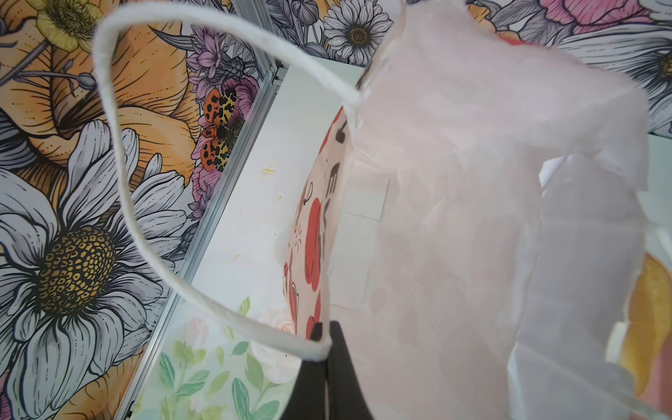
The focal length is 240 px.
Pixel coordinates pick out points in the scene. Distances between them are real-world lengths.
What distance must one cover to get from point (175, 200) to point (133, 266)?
10.6cm

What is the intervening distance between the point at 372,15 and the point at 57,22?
37.7 centimetres

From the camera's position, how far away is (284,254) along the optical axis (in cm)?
38.7

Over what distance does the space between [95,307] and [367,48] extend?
0.56 m

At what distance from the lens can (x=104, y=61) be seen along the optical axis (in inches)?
9.62

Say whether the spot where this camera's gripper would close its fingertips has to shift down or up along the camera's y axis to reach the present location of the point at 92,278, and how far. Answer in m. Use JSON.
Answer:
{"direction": "down", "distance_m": 0.038}

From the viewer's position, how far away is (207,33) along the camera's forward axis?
359 millimetres

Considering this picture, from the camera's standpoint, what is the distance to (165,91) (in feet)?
1.05

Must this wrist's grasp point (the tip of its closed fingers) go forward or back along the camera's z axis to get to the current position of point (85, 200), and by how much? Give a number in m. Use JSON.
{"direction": "forward", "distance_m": 0.170}

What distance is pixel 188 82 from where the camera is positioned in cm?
34.9

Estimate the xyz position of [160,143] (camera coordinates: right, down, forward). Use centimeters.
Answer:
(-23.9, -7.9, 33.4)

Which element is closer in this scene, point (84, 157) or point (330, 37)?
point (84, 157)

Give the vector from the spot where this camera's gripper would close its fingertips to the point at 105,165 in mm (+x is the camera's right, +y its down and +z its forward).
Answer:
(-260, -92, 178)

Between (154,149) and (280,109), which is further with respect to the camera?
(280,109)

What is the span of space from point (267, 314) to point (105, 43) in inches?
14.34

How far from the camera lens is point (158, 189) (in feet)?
1.16

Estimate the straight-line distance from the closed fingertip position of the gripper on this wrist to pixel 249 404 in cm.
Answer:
34.5

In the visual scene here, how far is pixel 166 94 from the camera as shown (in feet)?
1.05

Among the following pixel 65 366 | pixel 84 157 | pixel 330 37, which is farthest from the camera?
pixel 330 37

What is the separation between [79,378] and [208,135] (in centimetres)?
37.0

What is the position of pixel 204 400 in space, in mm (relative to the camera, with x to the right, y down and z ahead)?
(-180, 269, 343)

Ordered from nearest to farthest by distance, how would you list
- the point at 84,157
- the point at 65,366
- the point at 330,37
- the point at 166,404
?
the point at 84,157 → the point at 65,366 → the point at 166,404 → the point at 330,37

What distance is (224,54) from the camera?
40.3 cm

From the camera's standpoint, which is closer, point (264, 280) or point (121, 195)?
point (121, 195)

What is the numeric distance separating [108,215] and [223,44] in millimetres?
299

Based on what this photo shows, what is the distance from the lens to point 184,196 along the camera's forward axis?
40.5 cm

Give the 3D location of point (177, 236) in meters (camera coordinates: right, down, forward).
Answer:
(-0.266, 0.055, 0.415)
